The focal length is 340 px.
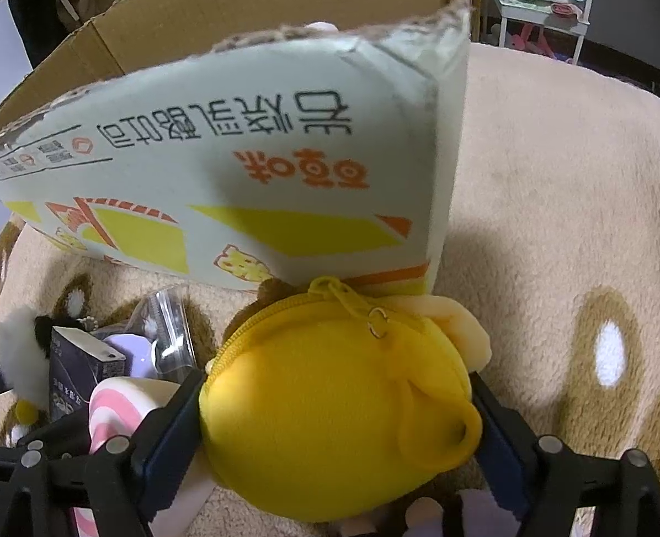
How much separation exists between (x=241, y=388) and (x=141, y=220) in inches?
2.52

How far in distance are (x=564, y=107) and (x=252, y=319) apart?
0.743 ft

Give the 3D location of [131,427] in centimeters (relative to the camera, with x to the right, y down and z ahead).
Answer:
(-6.8, 5.3, 9.2)

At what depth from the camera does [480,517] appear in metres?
0.076

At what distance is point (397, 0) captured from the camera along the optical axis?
0.128m

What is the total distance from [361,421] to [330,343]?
0.072ft

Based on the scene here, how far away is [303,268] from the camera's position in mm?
103

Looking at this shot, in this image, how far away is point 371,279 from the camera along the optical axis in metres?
0.099

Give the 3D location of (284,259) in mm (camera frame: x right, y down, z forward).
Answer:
(-14, -3, 101)

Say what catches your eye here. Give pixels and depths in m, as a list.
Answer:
- yellow plush pouch (329, 413): 0.082 m

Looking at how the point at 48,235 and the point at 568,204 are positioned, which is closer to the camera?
the point at 568,204

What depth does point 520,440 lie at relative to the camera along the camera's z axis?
70mm

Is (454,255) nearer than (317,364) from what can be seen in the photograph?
No

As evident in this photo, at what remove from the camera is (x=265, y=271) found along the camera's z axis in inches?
4.55

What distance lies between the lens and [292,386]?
3.34 inches

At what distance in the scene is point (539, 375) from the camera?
113mm

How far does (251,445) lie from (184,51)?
23.1 cm
